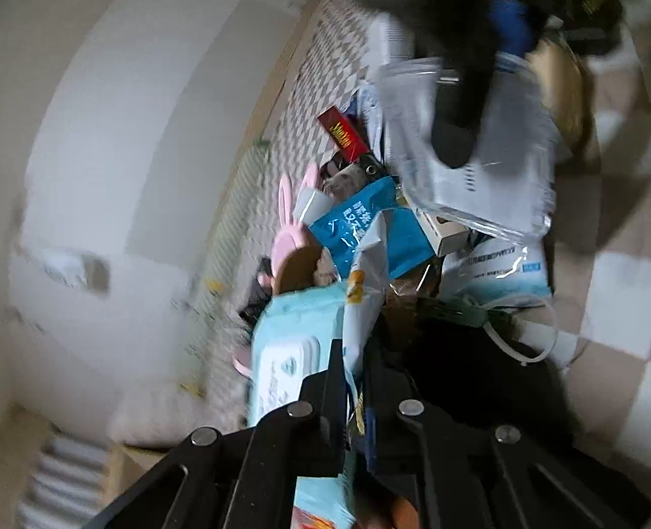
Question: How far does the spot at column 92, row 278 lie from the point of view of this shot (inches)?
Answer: 32.1 in

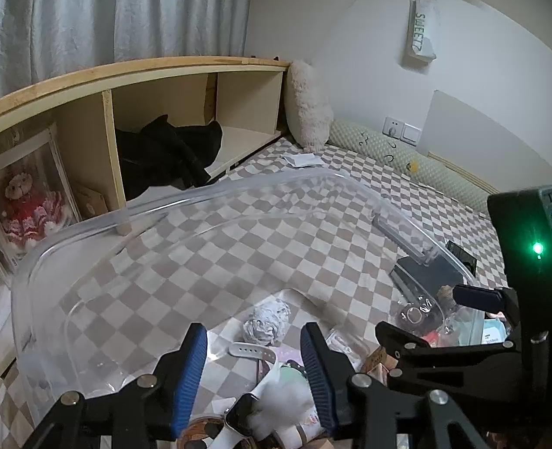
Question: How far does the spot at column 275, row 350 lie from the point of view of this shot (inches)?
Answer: 12.8 in

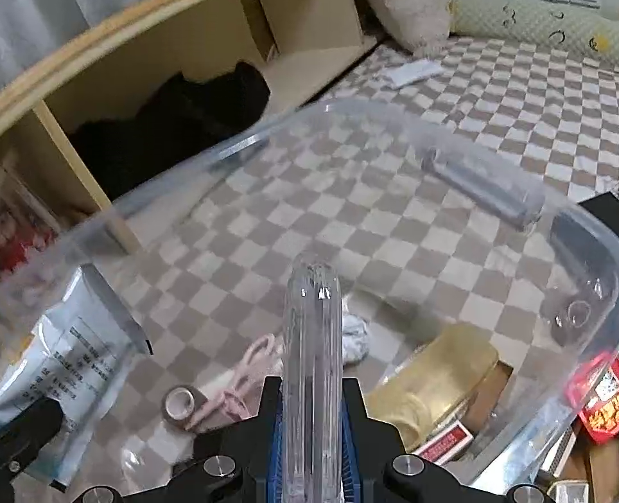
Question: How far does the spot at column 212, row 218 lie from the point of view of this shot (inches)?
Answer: 21.7 in

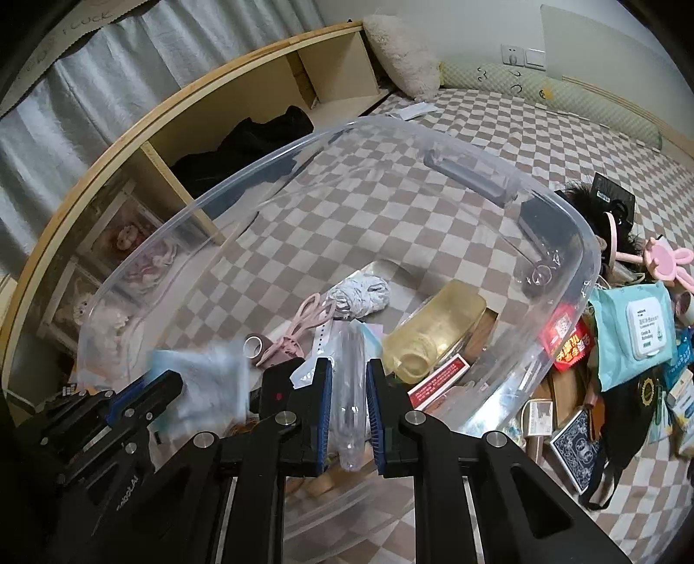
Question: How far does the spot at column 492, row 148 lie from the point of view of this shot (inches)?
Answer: 18.5 in

